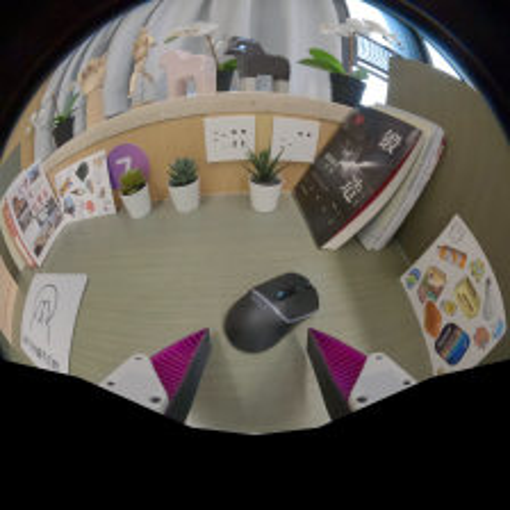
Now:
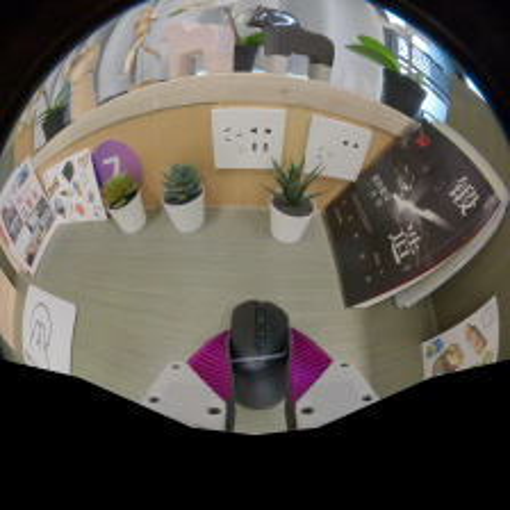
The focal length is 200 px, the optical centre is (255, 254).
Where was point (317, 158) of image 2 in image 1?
[280, 147]
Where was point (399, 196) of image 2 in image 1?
[344, 161]
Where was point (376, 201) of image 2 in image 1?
[329, 170]
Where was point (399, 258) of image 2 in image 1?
[349, 199]
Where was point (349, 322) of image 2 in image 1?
[323, 258]
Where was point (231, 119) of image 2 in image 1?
[217, 125]
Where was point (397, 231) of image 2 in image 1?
[345, 182]
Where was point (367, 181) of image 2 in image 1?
[322, 159]
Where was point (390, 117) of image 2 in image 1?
[333, 109]
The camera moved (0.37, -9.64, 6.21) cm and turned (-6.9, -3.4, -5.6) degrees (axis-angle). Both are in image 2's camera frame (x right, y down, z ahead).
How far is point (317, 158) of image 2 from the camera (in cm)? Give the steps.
Same point in image 1: (280, 147)
Lens distortion: too large to triangulate
Estimated depth ≈ 23.1 cm
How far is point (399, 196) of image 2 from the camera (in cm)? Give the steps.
Same point in image 1: (344, 161)
Lens distortion: too large to triangulate
Estimated depth ≈ 18.0 cm
